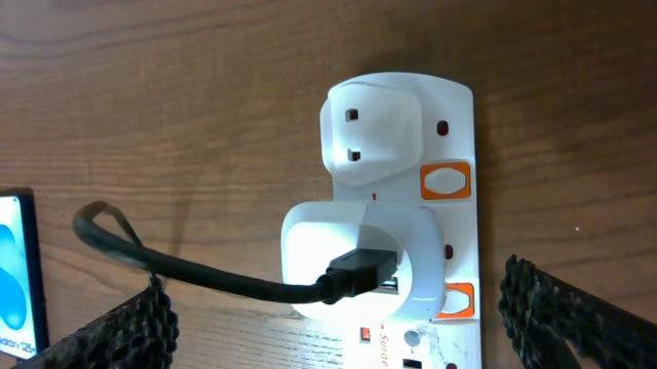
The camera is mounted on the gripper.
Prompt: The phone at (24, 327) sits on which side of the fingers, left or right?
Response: left

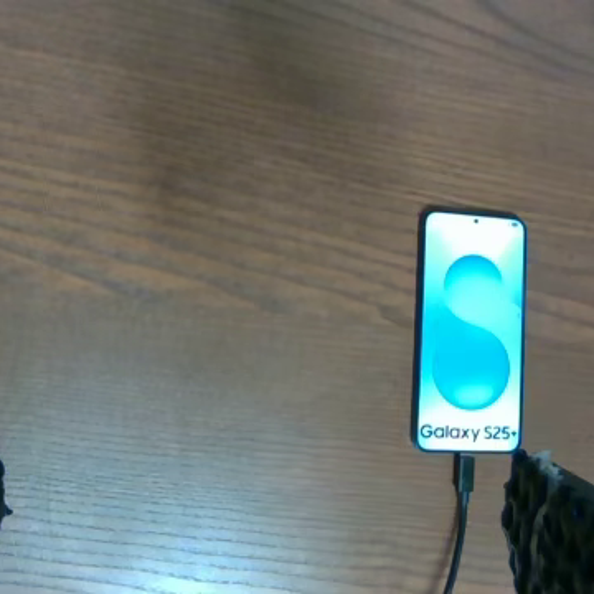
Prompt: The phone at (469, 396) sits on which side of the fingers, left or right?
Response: right

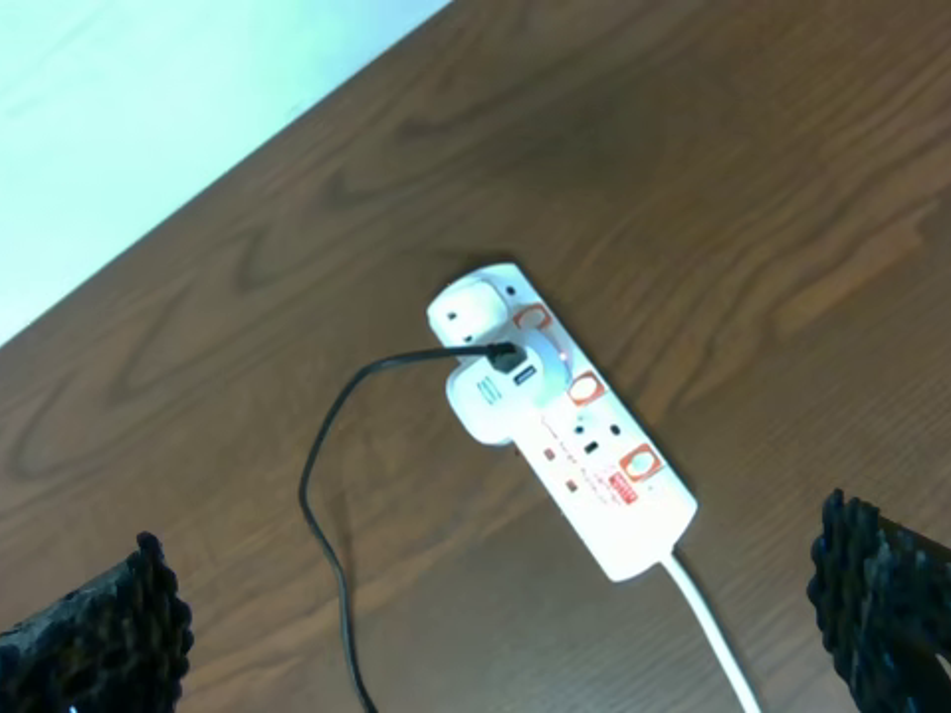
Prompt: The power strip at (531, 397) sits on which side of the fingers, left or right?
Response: right

